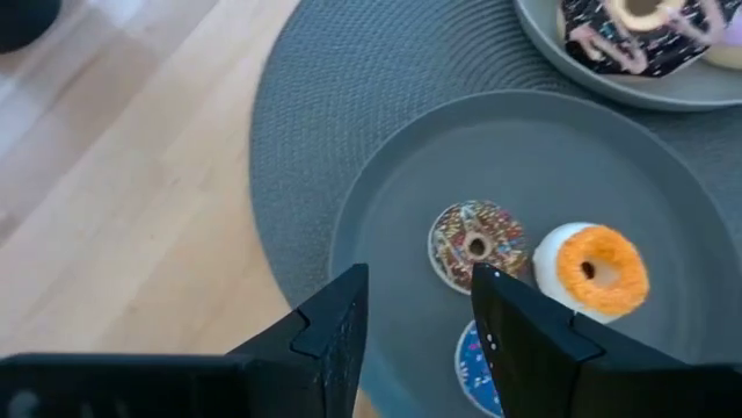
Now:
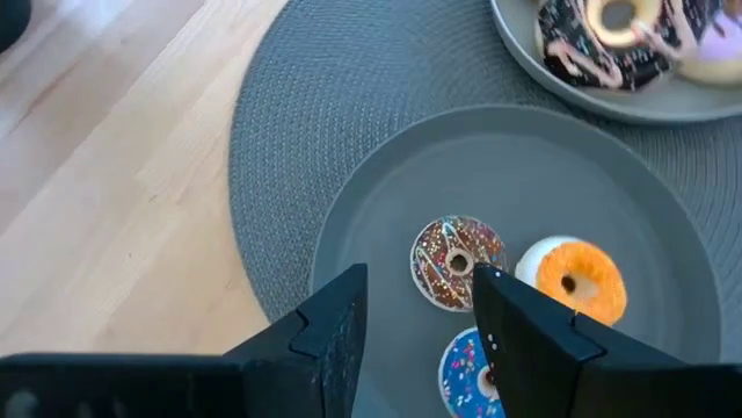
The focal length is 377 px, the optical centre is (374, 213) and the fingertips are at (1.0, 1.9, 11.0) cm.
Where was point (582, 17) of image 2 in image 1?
[607, 3]
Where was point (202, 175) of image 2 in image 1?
[223, 159]
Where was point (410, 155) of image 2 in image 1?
[429, 140]
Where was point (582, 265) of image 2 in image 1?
[603, 250]
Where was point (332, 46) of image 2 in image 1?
[352, 33]
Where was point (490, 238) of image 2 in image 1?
[510, 222]
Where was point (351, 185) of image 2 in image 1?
[369, 169]
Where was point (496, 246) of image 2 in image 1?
[516, 230]
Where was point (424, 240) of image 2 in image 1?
[443, 224]
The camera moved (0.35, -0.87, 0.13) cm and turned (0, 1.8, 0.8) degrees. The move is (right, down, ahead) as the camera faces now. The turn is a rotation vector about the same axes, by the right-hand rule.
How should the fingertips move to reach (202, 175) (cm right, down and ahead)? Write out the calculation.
Same point in image 1: (223, 159)
Lens distortion: small
With the camera's turn undone = (223, 159) rotated by (0, -1.8, -0.8) degrees = (208, 161)
Shift in y = 161 - 175 = -14 px
Pixels from centre = 161 - 213 = -52 px
Depth = (focal length * move down - pixels from centre * move ahead) / shift = (377 * (-0.87) - (-52) * 0.13) / (-14) = (-327.99 - (-6.76)) / (-14) = -321.23 / (-14) = 22.9 cm
Right of the camera = (x - centre x) * depth / focal length = (202 - 374) * 22.9 / 377 = -10.4 cm
Down from the camera = (y - centre y) * depth / focal length = (175 - 213) * 22.9 / 377 = -2.3 cm
Offset = (right, down, depth) - fingertips = (-10.4, -2.3, 22.9) - (1.0, 1.9, 11.0) = (-11.4, -4.2, 11.9) cm
Would closing now pinch that exact spot? no
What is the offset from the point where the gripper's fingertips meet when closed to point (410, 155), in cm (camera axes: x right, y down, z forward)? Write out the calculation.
Same point in image 1: (429, 140)
Lens distortion: small
With the camera's turn undone = (429, 140) rotated by (0, -1.8, -0.8) degrees = (416, 140)
Shift in y = 140 - 155 = -15 px
Pixels from centre = 140 - 213 = -73 px
Depth = (focal length * move down - pixels from centre * move ahead) / shift = (377 * (-0.87) - (-73) * 0.13) / (-15) = (-327.99 - (-9.49)) / (-15) = -318.5 / (-15) = 21.2 cm
Right of the camera = (x - centre x) * depth / focal length = (410 - 374) * 21.2 / 377 = 2.0 cm
Down from the camera = (y - centre y) * depth / focal length = (155 - 213) * 21.2 / 377 = -3.3 cm
Offset = (right, down, depth) - fingertips = (2.0, -3.3, 21.2) - (1.0, 1.9, 11.0) = (1.0, -5.2, 10.2) cm
Would closing now pinch that exact spot? no
